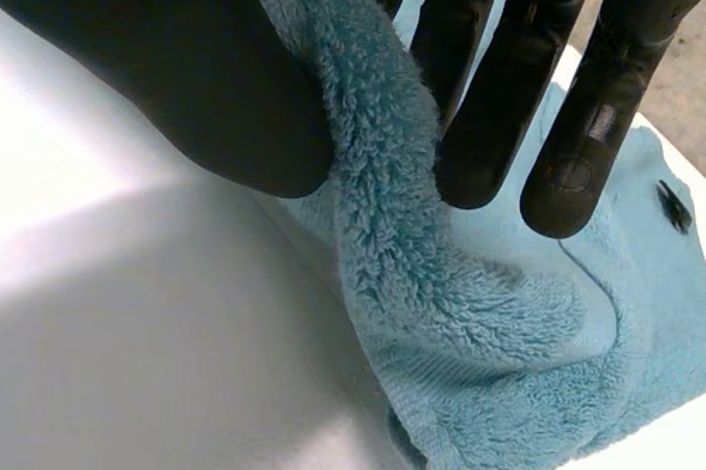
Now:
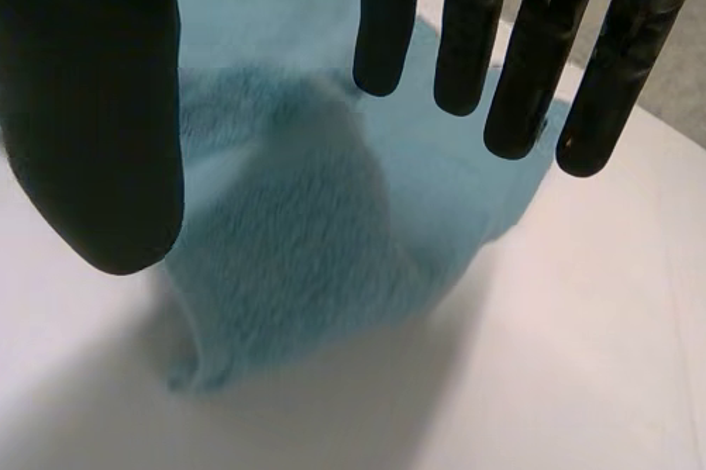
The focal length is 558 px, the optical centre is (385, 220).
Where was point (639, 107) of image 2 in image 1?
out of view
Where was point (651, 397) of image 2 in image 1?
out of view
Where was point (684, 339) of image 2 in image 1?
out of view
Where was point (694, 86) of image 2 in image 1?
out of view
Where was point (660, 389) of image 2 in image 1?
out of view
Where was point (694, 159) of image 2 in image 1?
out of view
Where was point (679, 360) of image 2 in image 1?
out of view
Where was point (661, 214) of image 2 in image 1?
out of view
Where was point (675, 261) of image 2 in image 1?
out of view
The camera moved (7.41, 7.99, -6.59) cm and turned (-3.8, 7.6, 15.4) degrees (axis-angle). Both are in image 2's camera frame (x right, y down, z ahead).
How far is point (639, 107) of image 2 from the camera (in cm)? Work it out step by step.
In image 1: out of view, so can't triangulate
Depth by eye ≈ 68.9 cm
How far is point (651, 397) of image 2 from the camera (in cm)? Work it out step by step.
In image 1: out of view, so can't triangulate
Depth by eye ≈ 26.6 cm
